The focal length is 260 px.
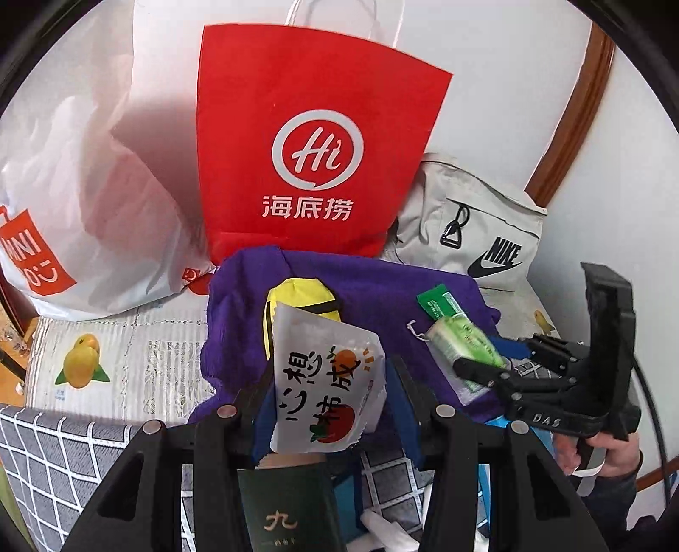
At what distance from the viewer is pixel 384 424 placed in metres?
0.221

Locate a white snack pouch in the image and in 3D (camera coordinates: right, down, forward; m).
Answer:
(325, 376), at (-0.004, 0.032, 0.101)

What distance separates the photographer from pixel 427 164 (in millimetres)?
305

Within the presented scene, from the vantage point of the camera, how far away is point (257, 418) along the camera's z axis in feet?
0.249

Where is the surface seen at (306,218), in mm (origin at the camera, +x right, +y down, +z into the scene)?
(-31, -83, 275)

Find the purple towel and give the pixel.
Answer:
[374, 280]

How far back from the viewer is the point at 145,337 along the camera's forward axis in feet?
0.722

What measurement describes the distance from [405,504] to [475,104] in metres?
0.569

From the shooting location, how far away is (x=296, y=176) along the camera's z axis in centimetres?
23.1

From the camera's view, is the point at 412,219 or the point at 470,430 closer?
the point at 470,430

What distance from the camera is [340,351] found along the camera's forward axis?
103mm

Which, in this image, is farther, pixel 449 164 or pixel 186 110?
pixel 449 164

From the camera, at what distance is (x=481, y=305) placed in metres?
0.329

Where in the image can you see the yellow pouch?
[297,299]

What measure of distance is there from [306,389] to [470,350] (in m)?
0.164

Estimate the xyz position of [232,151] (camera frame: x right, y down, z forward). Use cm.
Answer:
(-9.2, -12.9, 19.6)

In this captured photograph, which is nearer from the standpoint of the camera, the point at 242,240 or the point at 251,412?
the point at 251,412

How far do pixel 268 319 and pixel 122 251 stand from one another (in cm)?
15.5

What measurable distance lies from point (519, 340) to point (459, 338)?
7.1cm

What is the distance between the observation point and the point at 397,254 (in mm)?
392
